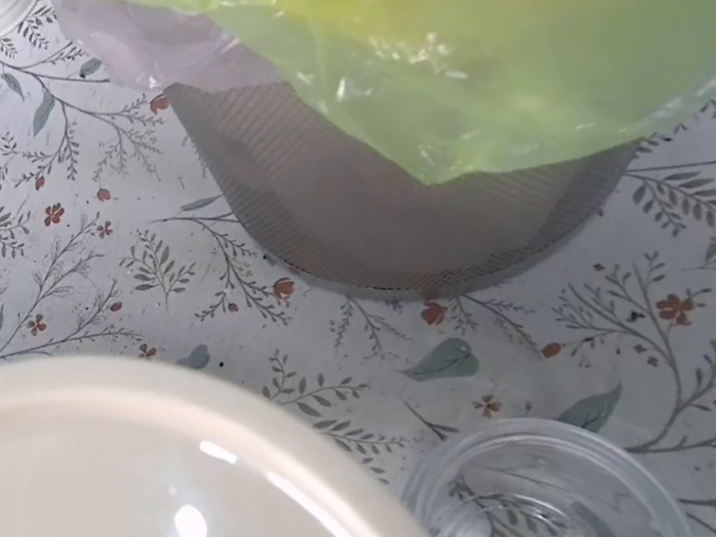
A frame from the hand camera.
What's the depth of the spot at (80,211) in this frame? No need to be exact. The camera is 44 cm from the spot at (80,211).
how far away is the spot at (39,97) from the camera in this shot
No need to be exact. Looks like 49 cm.
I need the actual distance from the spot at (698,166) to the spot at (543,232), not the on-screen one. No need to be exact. Looks like 9 cm.
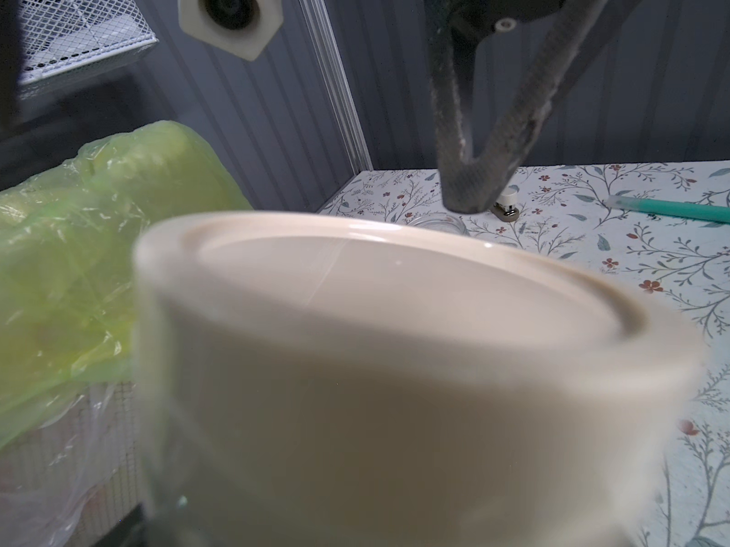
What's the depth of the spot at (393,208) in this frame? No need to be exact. The camera is 61 cm from the spot at (393,208).
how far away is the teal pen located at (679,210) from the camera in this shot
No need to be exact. Looks like 38 cm.
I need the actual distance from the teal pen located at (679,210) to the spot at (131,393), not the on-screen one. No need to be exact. Looks like 57 cm.
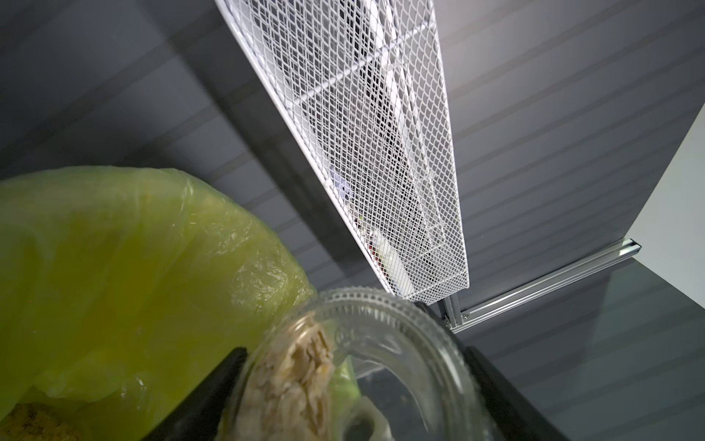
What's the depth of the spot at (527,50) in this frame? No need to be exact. The camera is 29 cm from the spot at (527,50).
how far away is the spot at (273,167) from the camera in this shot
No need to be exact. Looks like 32 cm.
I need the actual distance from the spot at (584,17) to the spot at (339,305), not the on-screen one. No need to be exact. Looks like 42 cm.
